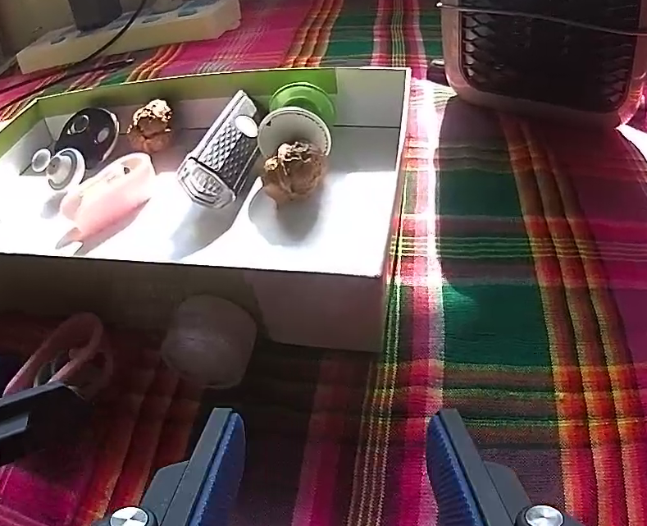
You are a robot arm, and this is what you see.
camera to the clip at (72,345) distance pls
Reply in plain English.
160 mm from the camera.
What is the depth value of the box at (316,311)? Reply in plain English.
152 mm, roughly.
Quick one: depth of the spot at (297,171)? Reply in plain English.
Around 207 mm.
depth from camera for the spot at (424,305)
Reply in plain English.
Its depth is about 175 mm.
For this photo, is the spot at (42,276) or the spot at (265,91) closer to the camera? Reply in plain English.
The spot at (42,276), I think.
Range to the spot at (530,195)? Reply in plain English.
Roughly 215 mm.
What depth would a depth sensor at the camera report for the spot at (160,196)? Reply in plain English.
About 239 mm from the camera.
